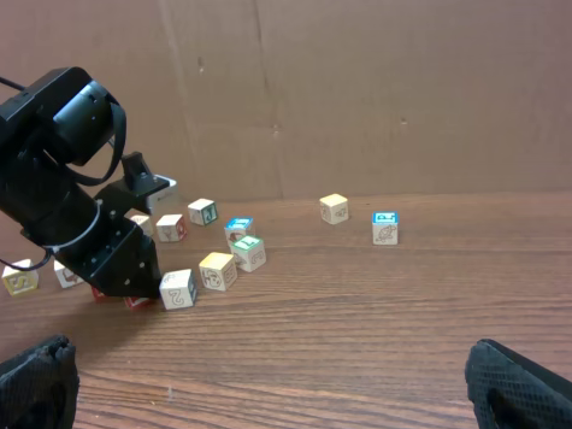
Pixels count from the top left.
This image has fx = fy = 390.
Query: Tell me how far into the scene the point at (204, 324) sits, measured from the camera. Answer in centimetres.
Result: The depth is 39.2 centimetres.
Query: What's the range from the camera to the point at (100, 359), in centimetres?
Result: 36.6 centimetres, roughly.
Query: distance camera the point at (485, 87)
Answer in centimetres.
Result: That's 52.8 centimetres.
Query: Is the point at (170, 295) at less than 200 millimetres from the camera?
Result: no
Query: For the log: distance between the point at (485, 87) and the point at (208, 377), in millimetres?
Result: Straight line: 498 millimetres.
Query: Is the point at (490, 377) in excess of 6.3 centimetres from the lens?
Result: yes
